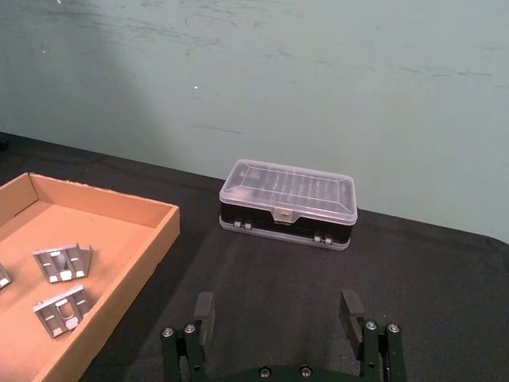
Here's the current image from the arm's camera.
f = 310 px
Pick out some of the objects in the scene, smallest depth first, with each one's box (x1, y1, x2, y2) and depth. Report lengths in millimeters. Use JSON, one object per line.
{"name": "silver metal bracket", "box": [33, 284, 91, 337], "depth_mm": 246}
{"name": "silver metal bracket", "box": [33, 243, 92, 283], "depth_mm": 285}
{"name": "clear plastic storage box", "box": [220, 159, 357, 250], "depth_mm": 347}
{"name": "orange open box", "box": [0, 173, 180, 382], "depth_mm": 353}

